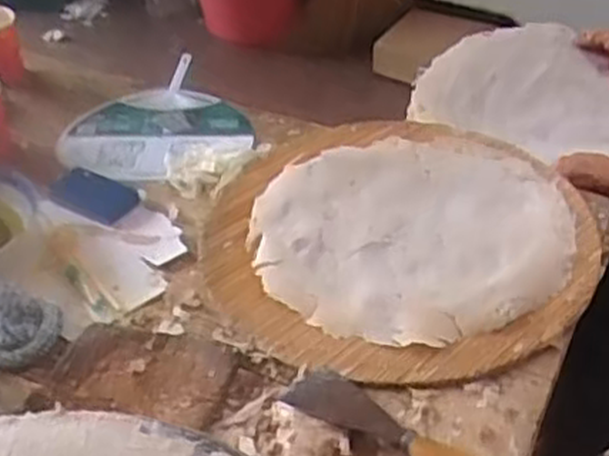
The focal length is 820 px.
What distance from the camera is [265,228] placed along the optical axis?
95.7 cm

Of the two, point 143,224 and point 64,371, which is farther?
point 143,224

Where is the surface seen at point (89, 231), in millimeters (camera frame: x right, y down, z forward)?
(-236, 6, 988)

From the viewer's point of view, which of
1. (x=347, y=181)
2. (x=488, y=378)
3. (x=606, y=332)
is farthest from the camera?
(x=347, y=181)

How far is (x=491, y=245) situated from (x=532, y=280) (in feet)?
0.227

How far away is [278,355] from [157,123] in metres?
0.503

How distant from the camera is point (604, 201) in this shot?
1.003 metres

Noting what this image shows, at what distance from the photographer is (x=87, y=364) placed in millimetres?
809

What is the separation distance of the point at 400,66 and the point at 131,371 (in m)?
1.904

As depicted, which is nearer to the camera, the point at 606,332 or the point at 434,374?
the point at 434,374

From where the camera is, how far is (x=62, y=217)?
1.003 m

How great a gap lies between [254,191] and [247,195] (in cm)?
1.0

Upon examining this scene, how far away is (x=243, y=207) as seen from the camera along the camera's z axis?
100.7 centimetres

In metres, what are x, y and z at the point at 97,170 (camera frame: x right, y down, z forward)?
(-0.248, -0.070, 1.083)

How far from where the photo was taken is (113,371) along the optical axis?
2.636 feet

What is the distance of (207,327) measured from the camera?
856mm

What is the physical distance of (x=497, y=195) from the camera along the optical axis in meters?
1.022

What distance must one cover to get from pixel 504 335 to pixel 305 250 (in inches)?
9.71

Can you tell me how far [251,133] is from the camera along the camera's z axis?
1154 millimetres

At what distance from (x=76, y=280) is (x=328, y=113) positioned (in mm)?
1902

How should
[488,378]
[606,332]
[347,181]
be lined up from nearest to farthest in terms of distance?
[488,378] < [606,332] < [347,181]

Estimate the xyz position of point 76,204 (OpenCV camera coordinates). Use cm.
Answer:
(-25.6, -2.6, 101.4)
